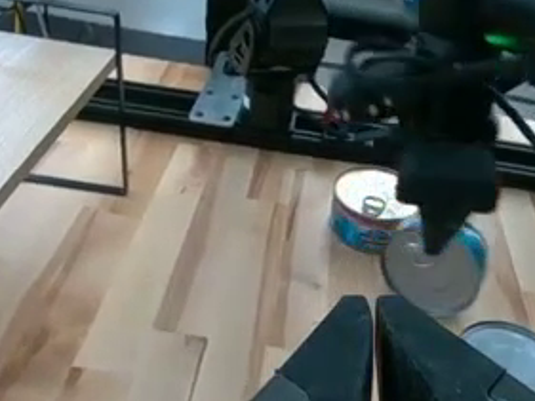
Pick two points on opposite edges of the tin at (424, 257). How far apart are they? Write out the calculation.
Actual span ≈ 8.5 cm
Endpoints: (390, 240), (480, 285)
Span in the image = √((480 - 390)² + (285 - 240)²) = 101 px
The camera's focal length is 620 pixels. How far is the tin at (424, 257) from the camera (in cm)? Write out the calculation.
Distance = focal length · actual span / span in the image = 620 · 8.5 / 101 = 52.2 cm
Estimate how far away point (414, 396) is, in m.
0.077
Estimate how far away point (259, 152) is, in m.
0.691
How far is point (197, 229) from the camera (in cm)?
57.0
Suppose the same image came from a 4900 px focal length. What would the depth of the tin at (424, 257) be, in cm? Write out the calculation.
Distance = focal length · actual span / span in the image = 4900 · 8.5 / 101 = 412.4 cm
